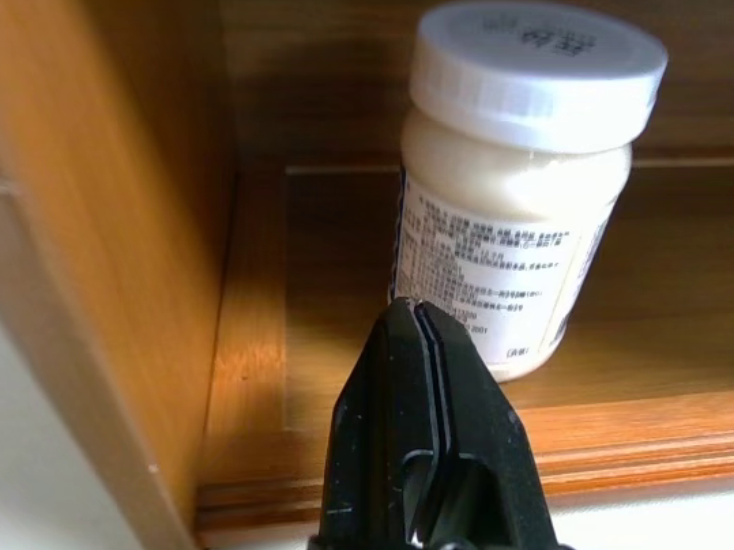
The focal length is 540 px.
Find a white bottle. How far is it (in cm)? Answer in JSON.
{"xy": [534, 93], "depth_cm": 10.4}
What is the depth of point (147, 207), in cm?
9.8
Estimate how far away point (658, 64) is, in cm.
11.0
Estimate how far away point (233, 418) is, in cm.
14.7
